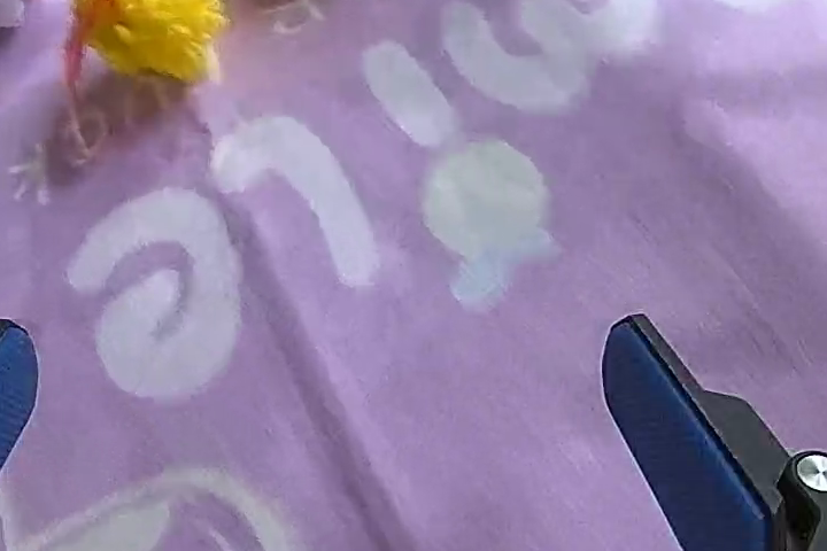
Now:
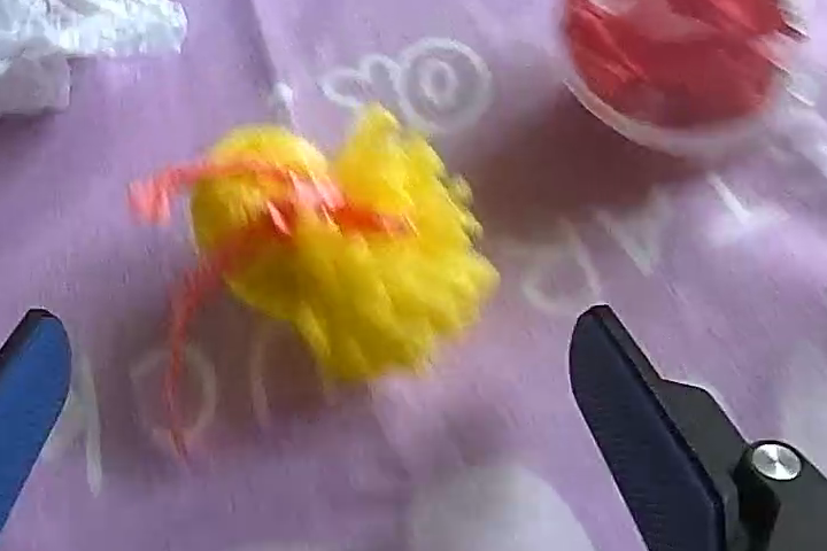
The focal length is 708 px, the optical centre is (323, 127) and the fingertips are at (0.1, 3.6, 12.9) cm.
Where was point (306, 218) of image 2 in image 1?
out of view
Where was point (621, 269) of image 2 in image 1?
[333, 1]
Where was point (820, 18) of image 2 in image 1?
out of view
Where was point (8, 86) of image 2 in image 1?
out of view
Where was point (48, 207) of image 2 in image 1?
[17, 75]
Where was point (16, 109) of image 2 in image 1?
out of view
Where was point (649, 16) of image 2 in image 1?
out of view
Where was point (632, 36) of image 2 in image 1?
out of view
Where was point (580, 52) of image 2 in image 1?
out of view
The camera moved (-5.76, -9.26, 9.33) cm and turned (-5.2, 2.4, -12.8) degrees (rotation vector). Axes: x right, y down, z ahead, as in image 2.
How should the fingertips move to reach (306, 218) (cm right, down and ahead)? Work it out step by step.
Match in image 1: out of view, so can't triangulate
Estimated depth ≈ 11.3 cm
Right of the camera = (x - centre x) · depth / focal length = (306 - 323) · 11.3 / 708 = -0.3 cm
Down from the camera = (y - centre y) · depth / focal length = (218 - 127) · 11.3 / 708 = 1.5 cm
From the fingertips = (right, down, depth) - fingertips = (-0.3, 1.5, 11.3) - (0.1, 3.6, 12.9) = (-0.4, -2.1, -1.6) cm
If I closed now, would that point be between the fingertips? no
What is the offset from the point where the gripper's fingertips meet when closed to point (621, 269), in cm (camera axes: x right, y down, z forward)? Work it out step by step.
Match in image 1: (333, 1)
Lens distortion: noticeable, but triangulation still works here
With the camera's turn undone = (333, 1) rotated by (5.2, -2.4, 12.8) degrees = (339, -64)
Disparity in y = -64 - 269 = -333 px
Pixels from centre = -64 - 127 = -191 px
Depth = (focal length · move down - pixels from centre · move ahead) / disparity = (708 · (-9.26) - (-191) · 9.33) / (-333) = (-6556.08 - (-1782.03)) / (-333) = -4774.05 / (-333) = 14.3 cm
Right of the camera ≈ 6.6 cm
Down from the camera ≈ 3.1 cm
From the fingertips = (right, down, depth) - fingertips = (6.6, 3.1, 14.3) - (0.1, 3.6, 12.9) = (6.5, -0.5, 1.4) cm
If I closed now, would that point be between the fingertips? no
